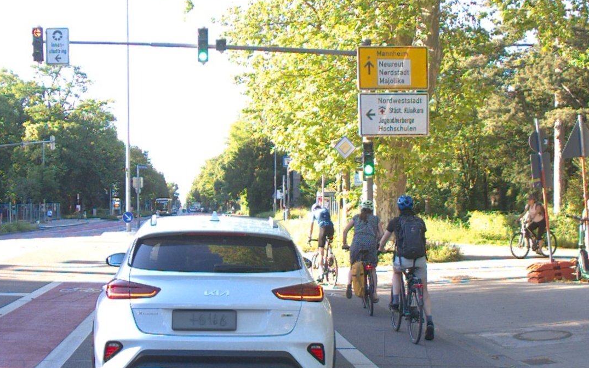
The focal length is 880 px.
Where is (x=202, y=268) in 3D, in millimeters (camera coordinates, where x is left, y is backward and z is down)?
(633, -6058, 553)

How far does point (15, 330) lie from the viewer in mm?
11003

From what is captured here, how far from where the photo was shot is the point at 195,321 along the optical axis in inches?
236

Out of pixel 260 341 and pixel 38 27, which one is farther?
pixel 38 27

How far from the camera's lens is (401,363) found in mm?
9421

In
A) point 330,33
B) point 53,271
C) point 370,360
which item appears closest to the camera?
point 370,360

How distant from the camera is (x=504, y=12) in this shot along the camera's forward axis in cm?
2183

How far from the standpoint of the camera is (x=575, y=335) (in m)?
10.9

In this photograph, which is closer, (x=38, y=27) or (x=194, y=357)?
(x=194, y=357)

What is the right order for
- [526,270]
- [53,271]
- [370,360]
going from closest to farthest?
[370,360] < [526,270] < [53,271]

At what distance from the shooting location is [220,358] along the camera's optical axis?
5.96m

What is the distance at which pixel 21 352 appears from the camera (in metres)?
9.43

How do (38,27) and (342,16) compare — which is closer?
(38,27)

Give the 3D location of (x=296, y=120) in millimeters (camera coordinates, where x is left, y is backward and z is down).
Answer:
(-43, -24790, -1691)

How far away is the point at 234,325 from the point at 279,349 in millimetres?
339

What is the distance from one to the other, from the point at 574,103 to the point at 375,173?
57019mm

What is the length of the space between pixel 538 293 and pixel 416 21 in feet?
39.7

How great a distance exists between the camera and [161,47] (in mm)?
22407

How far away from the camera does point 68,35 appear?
2230 cm

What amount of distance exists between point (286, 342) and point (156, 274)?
1004 millimetres

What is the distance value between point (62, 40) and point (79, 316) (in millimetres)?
11190

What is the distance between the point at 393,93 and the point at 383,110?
410cm

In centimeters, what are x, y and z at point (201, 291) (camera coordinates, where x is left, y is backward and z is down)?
(63, -598, 70)
